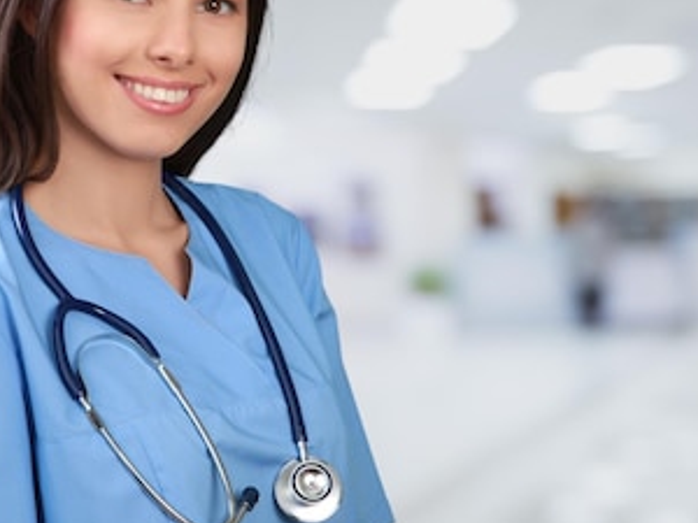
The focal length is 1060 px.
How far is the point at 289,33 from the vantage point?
5.28 meters

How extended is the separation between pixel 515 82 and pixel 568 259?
359 centimetres

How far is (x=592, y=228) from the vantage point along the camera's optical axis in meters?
12.9

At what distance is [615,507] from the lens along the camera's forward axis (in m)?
4.26

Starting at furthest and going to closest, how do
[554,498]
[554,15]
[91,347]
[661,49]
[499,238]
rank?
[499,238], [661,49], [554,15], [554,498], [91,347]

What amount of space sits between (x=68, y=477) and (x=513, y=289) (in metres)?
10.2

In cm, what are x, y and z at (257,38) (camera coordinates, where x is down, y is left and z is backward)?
(-19, 8, -90)

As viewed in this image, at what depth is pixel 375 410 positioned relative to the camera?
22.4 ft

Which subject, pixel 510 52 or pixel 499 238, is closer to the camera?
pixel 510 52

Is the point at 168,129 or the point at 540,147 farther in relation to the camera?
the point at 540,147

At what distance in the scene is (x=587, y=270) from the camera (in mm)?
11569

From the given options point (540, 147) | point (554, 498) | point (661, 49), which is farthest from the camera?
point (540, 147)

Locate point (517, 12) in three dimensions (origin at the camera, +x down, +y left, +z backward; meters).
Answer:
(-1.33, -0.90, -5.59)

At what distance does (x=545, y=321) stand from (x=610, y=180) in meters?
6.13

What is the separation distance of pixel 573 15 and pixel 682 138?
27.9 ft

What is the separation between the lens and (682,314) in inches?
428

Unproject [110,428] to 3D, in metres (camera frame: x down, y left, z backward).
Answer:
(0.11, 0.16, -0.73)

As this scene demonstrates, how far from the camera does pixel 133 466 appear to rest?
2.36 feet

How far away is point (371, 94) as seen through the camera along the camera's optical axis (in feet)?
26.1

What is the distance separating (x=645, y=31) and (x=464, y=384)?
9.14ft

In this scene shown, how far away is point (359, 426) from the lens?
0.98m

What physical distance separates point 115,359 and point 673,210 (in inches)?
588

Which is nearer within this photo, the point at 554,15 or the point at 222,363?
the point at 222,363
